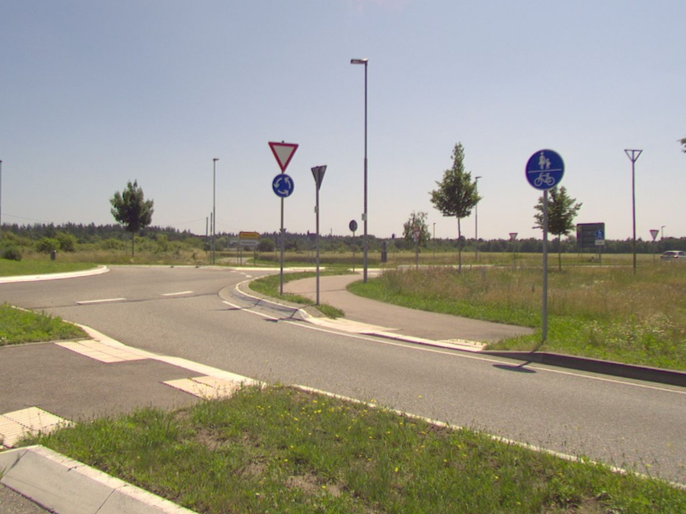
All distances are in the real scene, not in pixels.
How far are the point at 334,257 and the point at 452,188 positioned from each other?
54.0 meters

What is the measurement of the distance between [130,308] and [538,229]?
24023 millimetres

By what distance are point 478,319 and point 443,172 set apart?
12.1 metres

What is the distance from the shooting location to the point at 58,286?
18900 mm

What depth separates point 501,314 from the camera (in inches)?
544

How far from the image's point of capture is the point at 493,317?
529 inches

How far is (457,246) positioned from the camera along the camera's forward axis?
995 inches

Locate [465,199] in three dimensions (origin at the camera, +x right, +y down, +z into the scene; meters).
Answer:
(4.81, -2.24, 24.95)

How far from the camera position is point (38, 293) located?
1661 centimetres

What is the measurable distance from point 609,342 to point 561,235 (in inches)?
924

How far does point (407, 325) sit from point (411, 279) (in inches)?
260

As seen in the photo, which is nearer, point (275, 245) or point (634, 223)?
point (634, 223)

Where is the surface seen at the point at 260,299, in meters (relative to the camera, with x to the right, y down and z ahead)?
(-2.02, 1.00, 14.59)

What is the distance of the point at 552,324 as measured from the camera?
472 inches

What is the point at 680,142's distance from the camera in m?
13.2

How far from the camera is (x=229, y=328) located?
1068cm

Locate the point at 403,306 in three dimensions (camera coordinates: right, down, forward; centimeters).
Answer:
(153, 122, 1601)

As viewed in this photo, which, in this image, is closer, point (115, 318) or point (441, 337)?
point (441, 337)

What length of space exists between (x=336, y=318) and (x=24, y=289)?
10.9 metres

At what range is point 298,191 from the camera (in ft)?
50.7

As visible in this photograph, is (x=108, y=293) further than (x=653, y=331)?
Yes

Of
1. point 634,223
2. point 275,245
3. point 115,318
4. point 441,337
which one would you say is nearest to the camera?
point 441,337

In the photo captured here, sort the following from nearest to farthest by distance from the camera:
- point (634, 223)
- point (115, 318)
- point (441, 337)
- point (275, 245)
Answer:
point (441, 337), point (115, 318), point (634, 223), point (275, 245)
